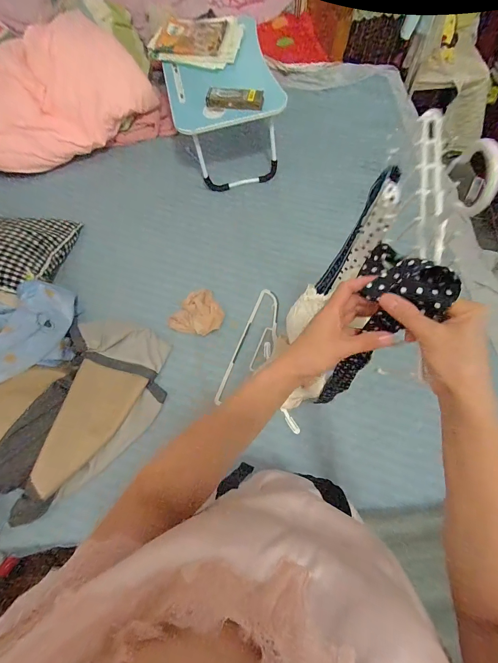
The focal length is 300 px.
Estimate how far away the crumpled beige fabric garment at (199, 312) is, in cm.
98.9
